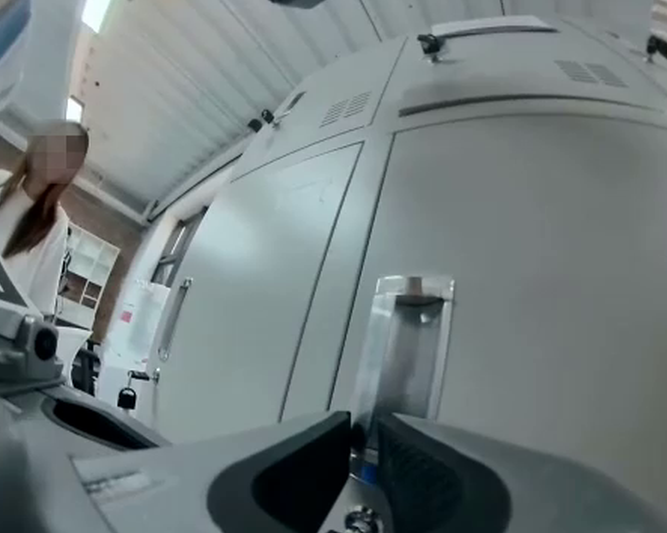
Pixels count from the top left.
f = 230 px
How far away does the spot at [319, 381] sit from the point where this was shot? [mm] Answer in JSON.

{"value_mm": 117}

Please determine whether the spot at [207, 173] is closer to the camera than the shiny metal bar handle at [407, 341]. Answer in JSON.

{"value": false}

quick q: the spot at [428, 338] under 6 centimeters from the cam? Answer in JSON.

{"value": false}

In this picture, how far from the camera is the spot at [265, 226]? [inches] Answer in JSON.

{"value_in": 8.9}

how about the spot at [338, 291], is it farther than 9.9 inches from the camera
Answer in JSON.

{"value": false}

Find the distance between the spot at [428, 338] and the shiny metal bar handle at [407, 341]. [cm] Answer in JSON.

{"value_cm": 1.1}

